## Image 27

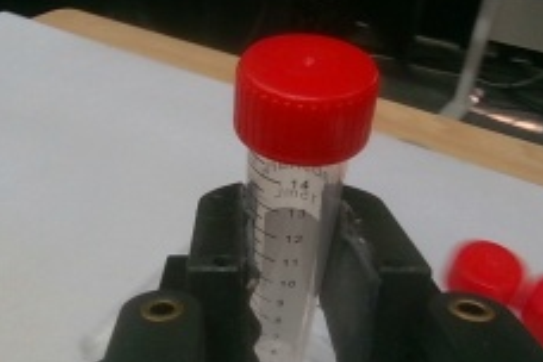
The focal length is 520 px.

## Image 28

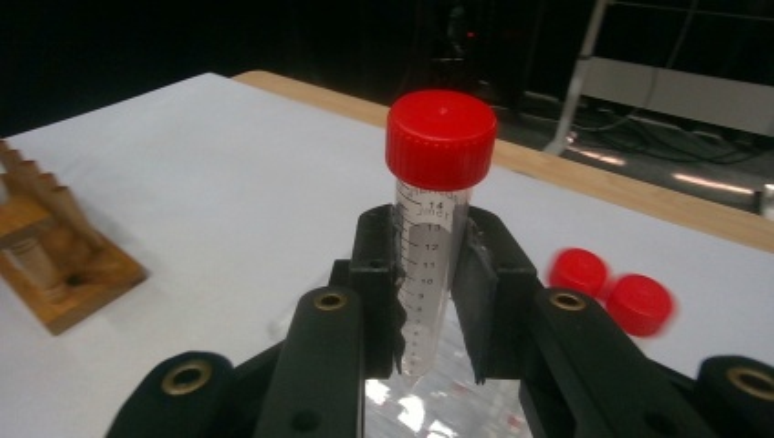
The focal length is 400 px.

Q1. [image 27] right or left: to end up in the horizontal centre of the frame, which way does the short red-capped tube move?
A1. left

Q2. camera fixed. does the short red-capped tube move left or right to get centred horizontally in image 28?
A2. left

